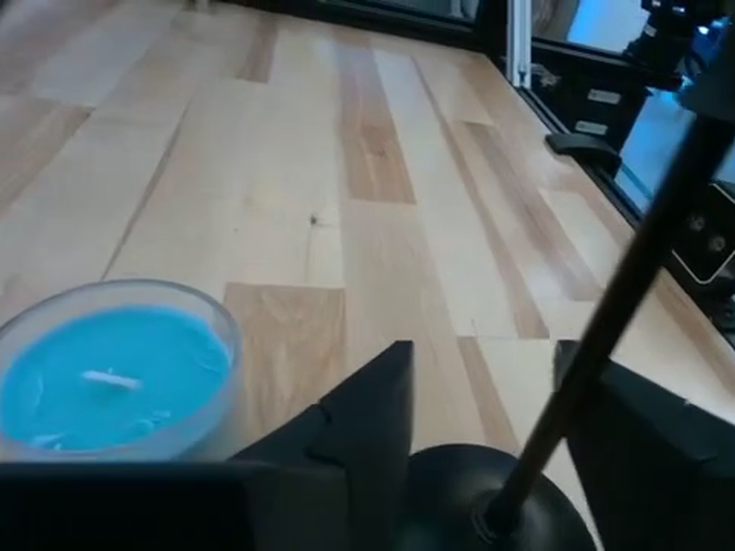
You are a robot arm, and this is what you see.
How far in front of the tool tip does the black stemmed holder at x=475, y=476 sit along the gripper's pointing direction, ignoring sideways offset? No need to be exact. 0.02 m
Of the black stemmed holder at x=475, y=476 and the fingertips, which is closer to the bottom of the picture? the black stemmed holder at x=475, y=476
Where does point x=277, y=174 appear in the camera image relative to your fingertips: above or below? above
